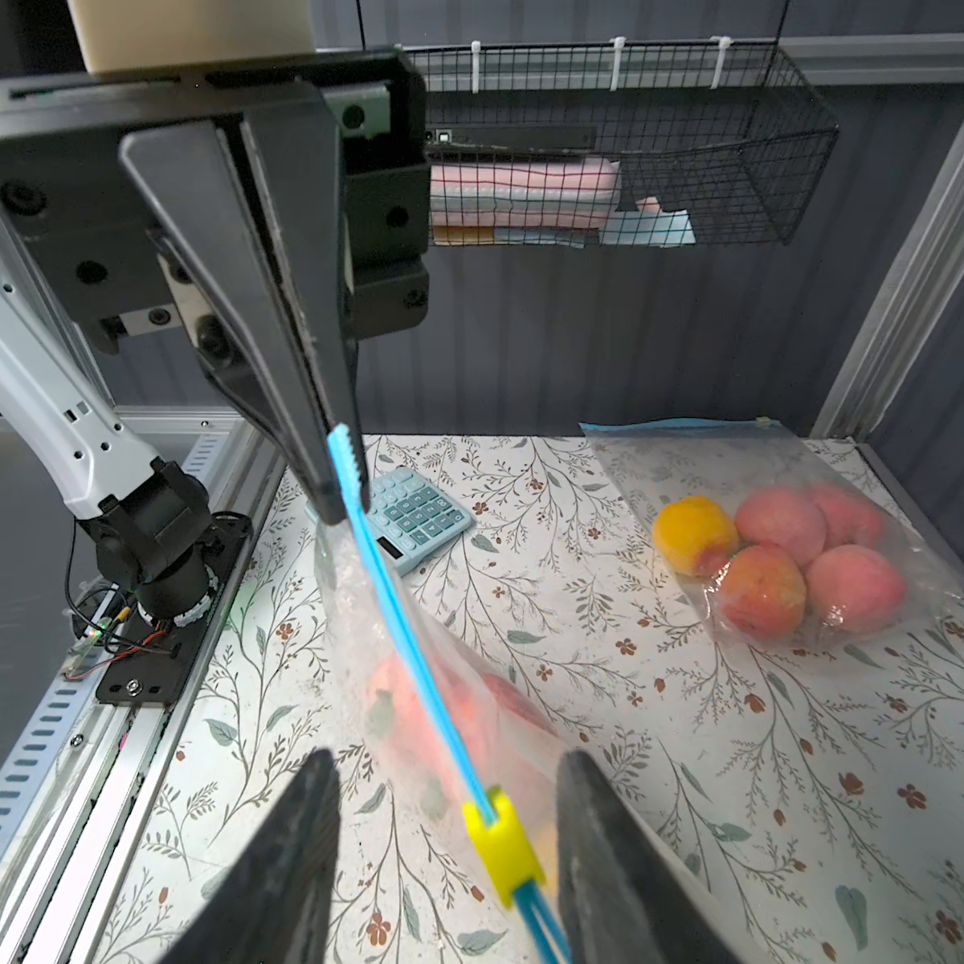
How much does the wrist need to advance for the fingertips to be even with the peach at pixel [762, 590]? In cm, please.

Around 30.1 centimeters forward.

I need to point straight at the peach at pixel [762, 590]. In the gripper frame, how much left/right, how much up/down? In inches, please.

You'd move 10.0 inches to the right and 7.6 inches down.

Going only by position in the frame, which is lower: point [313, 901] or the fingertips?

In the frame, point [313, 901] appears lower than the fingertips.

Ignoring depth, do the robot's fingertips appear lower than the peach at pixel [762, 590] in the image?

Yes.

